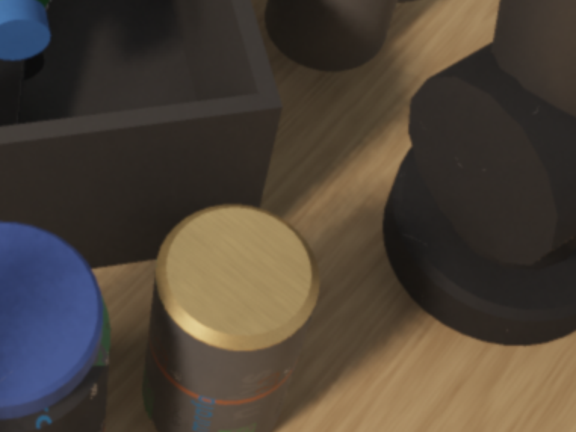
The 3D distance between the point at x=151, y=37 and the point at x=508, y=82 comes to 24.6 cm.
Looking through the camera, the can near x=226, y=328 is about 54.7 cm away.
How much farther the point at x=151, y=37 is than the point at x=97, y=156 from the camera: 16.0 cm.
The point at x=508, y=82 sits 58.8 cm from the camera.
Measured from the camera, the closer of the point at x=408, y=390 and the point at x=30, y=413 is the point at x=30, y=413.
